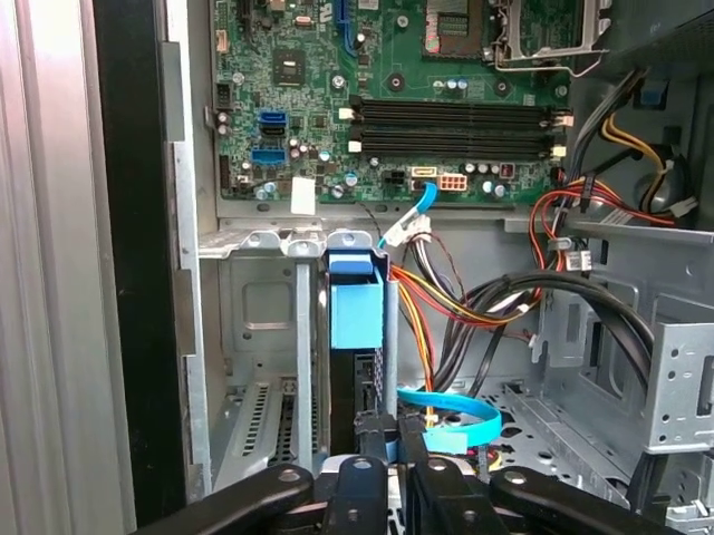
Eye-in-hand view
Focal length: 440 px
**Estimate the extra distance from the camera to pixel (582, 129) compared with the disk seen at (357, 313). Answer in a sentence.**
It's 14.1 cm deeper.

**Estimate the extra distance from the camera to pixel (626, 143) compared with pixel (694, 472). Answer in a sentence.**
It's 6.7 cm deeper.

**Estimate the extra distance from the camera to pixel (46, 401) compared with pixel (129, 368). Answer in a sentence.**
It's 17.5 cm deeper.

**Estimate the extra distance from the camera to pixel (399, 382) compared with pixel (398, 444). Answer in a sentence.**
It's 20.3 cm deeper.

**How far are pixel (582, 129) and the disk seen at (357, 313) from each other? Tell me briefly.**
Approximately 25.0 cm.

